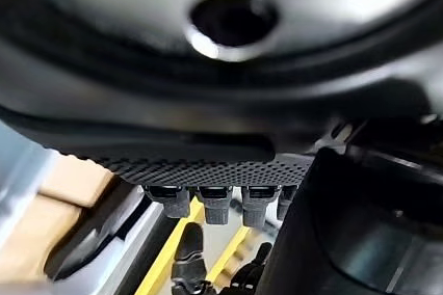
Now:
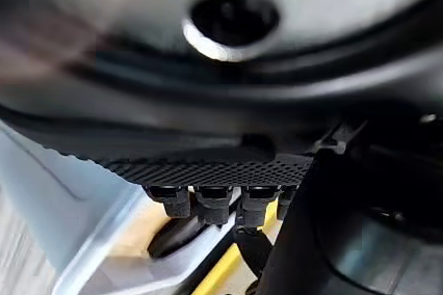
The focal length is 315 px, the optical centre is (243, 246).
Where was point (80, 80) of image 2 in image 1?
on the gripper
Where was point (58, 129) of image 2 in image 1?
on the gripper
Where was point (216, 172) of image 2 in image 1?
on the gripper
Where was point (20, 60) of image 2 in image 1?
on the gripper
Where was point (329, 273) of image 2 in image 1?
on the gripper
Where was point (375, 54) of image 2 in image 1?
on the gripper
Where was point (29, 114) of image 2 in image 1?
on the gripper
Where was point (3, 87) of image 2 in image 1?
on the gripper
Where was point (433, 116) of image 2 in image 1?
on the gripper
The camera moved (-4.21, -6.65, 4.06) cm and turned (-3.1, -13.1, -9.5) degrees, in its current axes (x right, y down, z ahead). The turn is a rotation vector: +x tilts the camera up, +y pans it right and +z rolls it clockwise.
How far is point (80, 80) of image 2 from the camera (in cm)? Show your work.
Match in image 1: it moves with the camera, so can't triangulate
Estimated depth: about 6.2 cm
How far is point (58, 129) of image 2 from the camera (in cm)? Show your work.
Match in image 1: it moves with the camera, so can't triangulate
Estimated depth: about 7.0 cm
